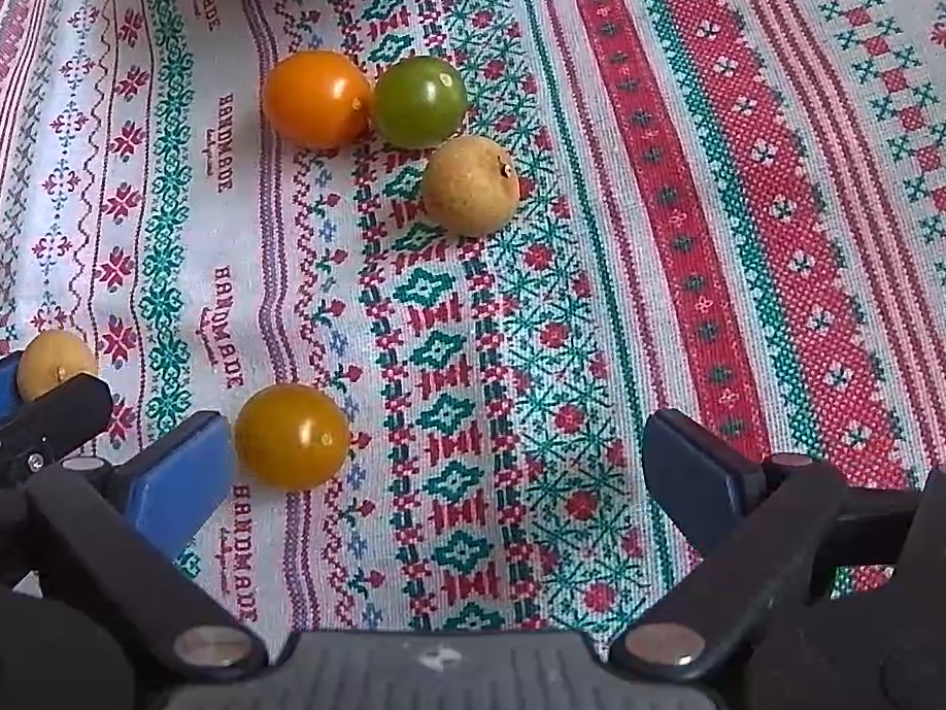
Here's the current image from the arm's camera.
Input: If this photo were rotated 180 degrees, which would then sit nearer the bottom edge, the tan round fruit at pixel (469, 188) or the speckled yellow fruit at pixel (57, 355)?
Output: the tan round fruit
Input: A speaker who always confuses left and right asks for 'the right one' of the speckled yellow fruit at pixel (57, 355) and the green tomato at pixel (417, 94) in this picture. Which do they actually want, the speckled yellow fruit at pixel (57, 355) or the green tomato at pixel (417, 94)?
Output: the speckled yellow fruit
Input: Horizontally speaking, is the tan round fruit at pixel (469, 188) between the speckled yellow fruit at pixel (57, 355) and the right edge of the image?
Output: yes
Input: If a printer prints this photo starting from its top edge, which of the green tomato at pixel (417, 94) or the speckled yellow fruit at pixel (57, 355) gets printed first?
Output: the green tomato
